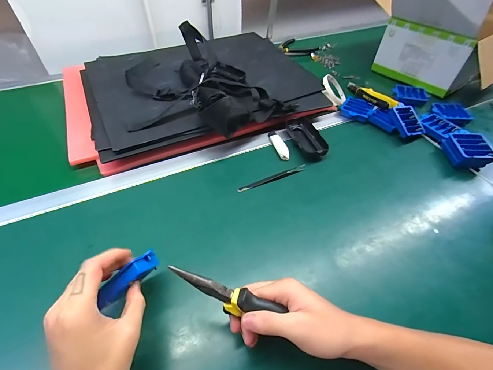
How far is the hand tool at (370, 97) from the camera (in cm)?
64.8
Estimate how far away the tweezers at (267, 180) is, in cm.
47.9
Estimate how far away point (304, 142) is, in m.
0.53
